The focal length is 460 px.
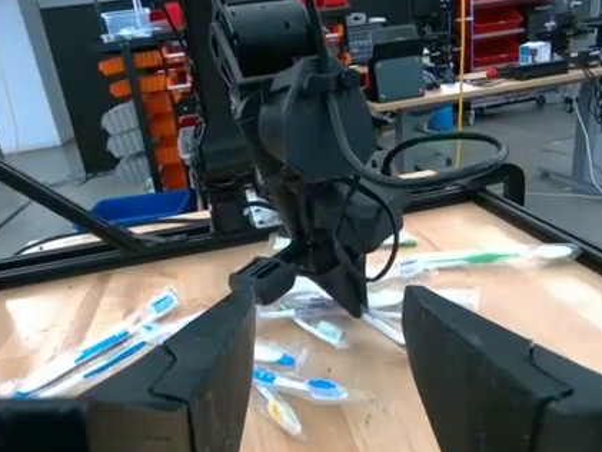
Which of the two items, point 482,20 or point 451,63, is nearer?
point 451,63

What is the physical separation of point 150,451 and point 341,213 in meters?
0.317

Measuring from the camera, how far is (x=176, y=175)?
2554 millimetres

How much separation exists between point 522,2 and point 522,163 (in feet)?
7.379

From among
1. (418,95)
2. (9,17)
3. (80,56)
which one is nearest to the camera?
(418,95)

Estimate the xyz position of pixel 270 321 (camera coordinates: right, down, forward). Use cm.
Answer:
(-3.1, 9.5, 46.5)

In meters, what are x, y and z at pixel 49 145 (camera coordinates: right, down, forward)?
(-2.805, -0.899, 5.022)

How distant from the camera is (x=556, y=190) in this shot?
2.882 metres

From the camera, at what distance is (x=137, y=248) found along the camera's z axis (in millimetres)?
626

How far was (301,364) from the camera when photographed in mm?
399

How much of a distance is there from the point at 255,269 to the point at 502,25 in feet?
16.877

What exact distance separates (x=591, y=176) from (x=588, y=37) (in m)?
0.966

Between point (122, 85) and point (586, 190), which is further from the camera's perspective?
point (586, 190)

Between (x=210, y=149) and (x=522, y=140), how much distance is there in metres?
3.783

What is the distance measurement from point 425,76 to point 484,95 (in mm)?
286

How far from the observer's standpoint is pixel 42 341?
477 mm

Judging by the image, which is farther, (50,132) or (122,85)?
(50,132)

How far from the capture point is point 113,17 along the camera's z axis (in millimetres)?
2428

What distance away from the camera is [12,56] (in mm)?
4568

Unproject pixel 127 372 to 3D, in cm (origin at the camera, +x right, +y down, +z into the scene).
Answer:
(-2.4, 2.0, 6.3)

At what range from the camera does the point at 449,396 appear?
83mm

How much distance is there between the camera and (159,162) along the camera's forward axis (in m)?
2.532

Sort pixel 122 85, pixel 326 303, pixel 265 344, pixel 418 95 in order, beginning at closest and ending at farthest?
pixel 265 344, pixel 326 303, pixel 418 95, pixel 122 85
